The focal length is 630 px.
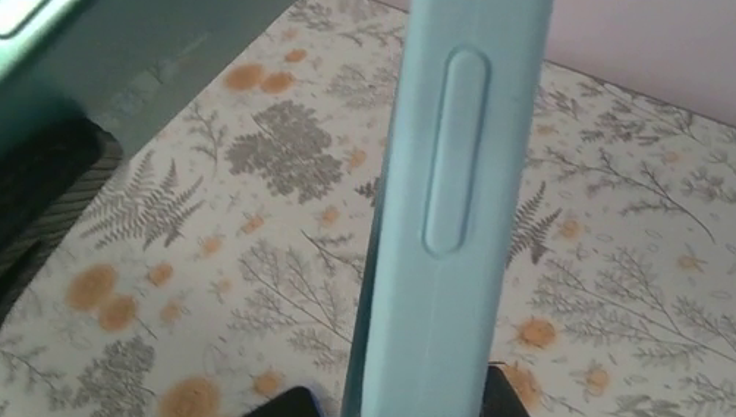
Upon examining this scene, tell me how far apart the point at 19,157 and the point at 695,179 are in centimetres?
43.8

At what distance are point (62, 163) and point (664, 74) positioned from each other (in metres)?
0.477

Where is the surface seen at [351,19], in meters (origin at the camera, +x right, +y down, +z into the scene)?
(-0.016, -0.192, 0.639)

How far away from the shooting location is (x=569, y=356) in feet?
1.219

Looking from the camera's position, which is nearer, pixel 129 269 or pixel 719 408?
pixel 719 408

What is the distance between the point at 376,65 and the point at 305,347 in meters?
0.280

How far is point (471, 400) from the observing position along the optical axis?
0.208ft

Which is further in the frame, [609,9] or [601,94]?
[601,94]

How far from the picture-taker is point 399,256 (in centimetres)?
6.0

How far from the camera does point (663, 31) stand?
0.435 meters

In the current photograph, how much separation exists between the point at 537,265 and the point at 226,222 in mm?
246

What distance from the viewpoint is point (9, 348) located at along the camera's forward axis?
0.491 metres

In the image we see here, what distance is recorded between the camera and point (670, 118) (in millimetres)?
457

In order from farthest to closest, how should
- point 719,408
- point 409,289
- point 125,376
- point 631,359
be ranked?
point 125,376 > point 631,359 > point 719,408 > point 409,289

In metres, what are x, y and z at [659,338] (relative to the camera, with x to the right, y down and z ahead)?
(0.173, 0.077, 0.362)

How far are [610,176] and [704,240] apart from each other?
0.259ft

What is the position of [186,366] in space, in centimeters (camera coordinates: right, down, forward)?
(-12.0, 10.5, 44.1)

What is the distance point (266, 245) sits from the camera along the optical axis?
0.487 m

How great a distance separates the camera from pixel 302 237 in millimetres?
483

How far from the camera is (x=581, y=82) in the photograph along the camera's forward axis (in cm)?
50.3

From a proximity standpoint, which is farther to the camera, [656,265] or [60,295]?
[60,295]

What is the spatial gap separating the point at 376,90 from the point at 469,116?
1.695 ft

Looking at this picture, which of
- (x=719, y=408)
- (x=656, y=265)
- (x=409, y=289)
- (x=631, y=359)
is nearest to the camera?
(x=409, y=289)
